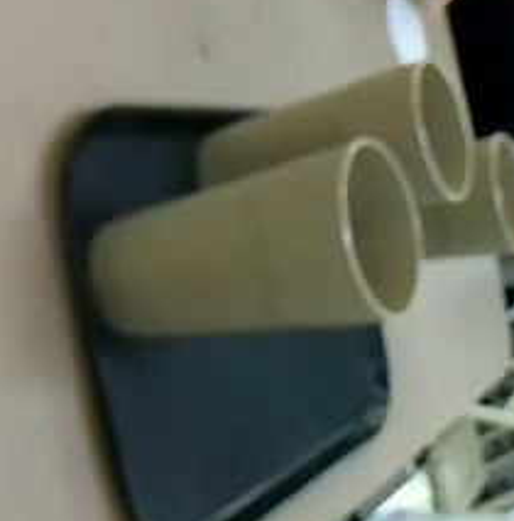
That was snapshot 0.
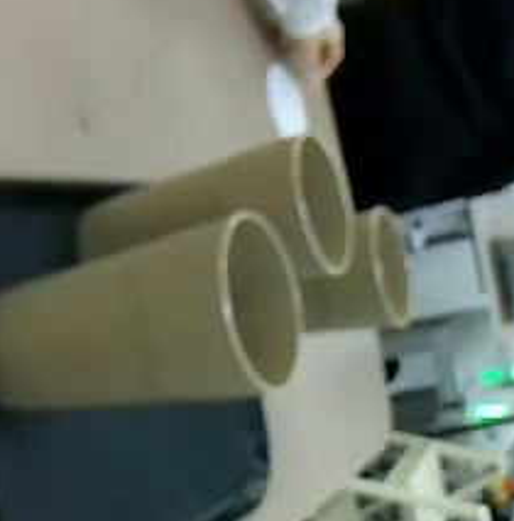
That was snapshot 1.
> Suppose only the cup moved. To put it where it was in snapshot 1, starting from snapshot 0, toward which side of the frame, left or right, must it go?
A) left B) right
A)
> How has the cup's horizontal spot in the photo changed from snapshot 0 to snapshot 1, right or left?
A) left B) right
A)
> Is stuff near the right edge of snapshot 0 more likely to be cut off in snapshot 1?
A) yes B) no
B)
